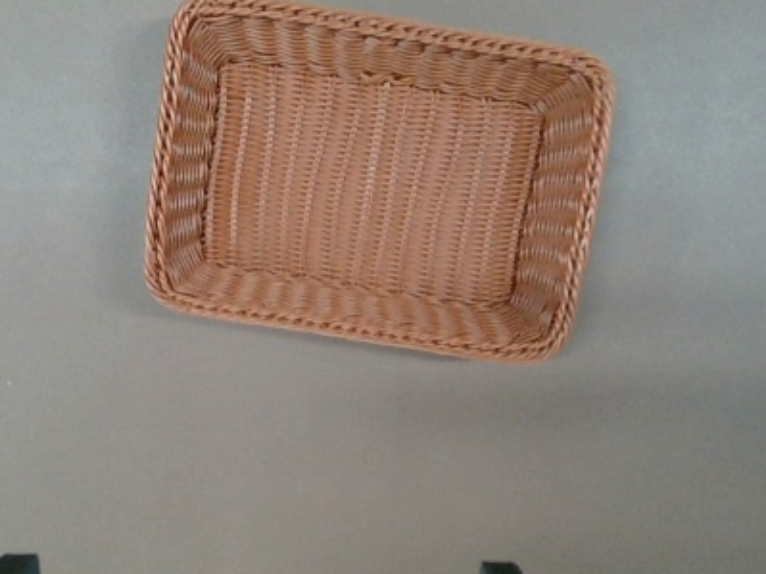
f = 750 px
width across the basket near <371, 177>: 30.6 cm
